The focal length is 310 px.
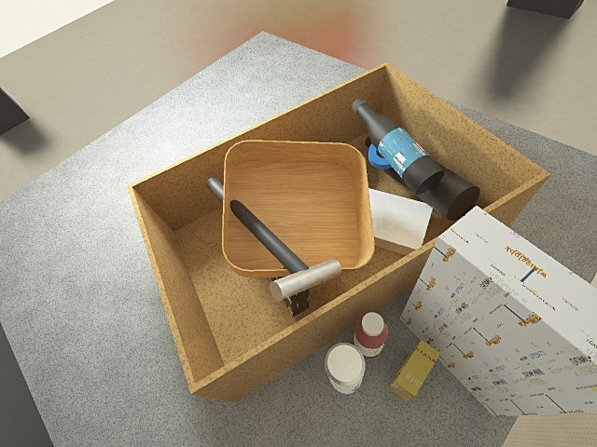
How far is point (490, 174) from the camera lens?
22.74 inches

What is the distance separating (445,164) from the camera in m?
0.672

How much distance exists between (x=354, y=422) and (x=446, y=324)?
0.716ft

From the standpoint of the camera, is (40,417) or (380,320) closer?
(380,320)

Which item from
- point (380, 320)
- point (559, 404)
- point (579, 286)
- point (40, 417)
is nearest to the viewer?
point (579, 286)

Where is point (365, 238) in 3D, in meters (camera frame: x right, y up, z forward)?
(0.113, -0.026, 0.533)

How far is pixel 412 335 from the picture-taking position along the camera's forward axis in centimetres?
54.4

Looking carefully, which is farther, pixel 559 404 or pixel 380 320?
pixel 380 320

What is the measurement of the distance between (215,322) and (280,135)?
1.336 ft

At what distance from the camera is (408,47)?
94.87 inches

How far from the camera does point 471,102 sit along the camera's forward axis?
1997 mm

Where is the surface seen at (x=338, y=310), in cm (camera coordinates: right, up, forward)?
(5.6, -12.2, 44.0)

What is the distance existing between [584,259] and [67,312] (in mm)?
1016

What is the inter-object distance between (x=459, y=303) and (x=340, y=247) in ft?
0.771

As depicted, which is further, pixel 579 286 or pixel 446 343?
pixel 446 343

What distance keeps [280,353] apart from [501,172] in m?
0.483

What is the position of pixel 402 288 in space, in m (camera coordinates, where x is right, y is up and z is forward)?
(0.178, -0.111, 0.538)

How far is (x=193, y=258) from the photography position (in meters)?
0.684

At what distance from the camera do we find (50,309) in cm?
66.7

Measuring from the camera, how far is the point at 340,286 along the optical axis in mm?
606

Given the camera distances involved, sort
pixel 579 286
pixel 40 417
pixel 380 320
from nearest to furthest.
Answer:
pixel 579 286, pixel 380 320, pixel 40 417

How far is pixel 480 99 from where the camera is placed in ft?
6.574

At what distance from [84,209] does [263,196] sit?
54.6 cm
